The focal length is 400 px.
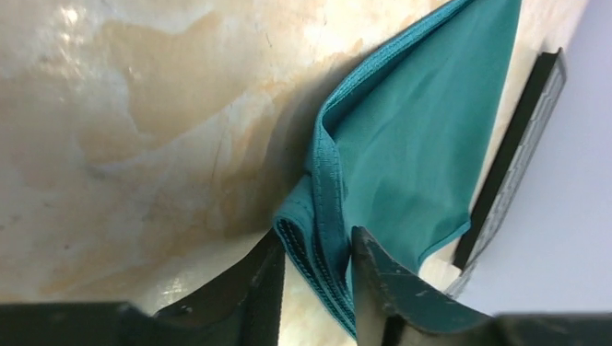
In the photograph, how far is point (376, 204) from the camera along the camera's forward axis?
0.213 m

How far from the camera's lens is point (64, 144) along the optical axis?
0.080m

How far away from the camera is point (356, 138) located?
0.519ft

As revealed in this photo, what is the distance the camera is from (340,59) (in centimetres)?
14.6

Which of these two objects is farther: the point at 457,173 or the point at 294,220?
the point at 457,173

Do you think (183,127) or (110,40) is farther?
(183,127)

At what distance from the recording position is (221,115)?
4.35 inches

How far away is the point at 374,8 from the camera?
0.151 meters

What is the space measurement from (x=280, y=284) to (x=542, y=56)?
49.2 cm

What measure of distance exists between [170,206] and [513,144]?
0.493 m

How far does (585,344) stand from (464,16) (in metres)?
0.218

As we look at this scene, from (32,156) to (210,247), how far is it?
0.062 metres

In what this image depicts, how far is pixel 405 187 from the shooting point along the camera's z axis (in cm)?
23.8

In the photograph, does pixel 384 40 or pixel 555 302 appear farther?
pixel 555 302

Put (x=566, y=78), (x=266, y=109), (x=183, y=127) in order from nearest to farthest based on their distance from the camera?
(x=183, y=127) < (x=266, y=109) < (x=566, y=78)

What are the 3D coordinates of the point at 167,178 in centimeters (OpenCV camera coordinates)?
(-3.6, 0.1, 10.4)

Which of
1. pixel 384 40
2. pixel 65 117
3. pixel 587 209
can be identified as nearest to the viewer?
pixel 65 117

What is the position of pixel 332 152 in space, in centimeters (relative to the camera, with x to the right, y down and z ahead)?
(0.9, -0.7, 13.9)

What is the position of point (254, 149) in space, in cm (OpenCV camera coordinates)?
(-1.6, -0.7, 12.7)

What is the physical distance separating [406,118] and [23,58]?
165 millimetres

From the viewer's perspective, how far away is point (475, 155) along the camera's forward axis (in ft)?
1.034

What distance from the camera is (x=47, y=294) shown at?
0.089 metres

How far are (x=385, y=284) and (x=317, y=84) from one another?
7.8cm
